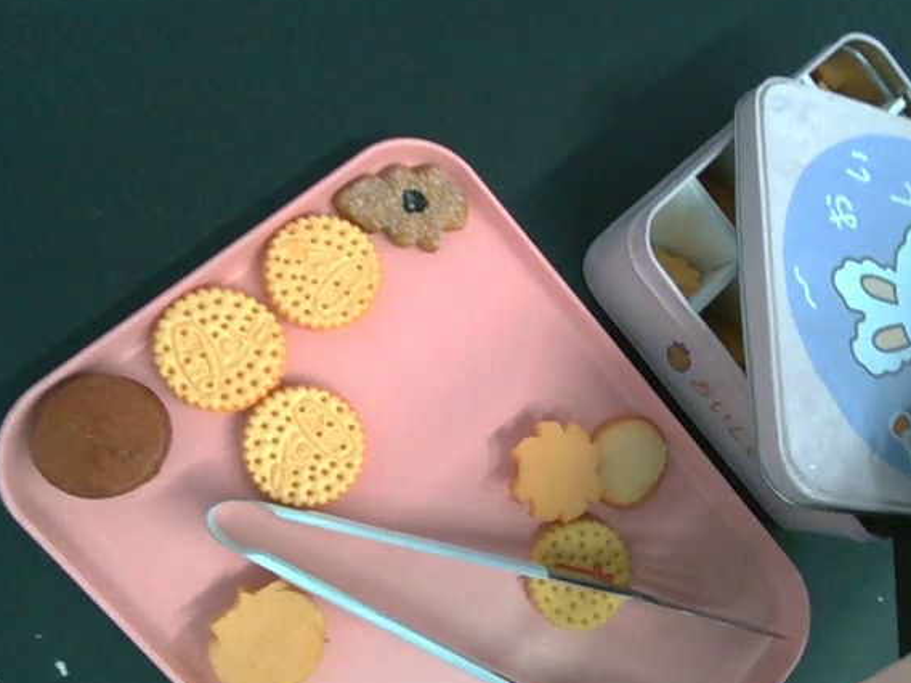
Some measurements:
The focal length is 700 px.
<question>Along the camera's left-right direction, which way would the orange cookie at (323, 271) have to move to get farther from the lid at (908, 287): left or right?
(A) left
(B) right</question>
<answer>A</answer>
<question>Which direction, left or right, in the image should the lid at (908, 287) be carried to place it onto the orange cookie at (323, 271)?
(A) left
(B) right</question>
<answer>A</answer>
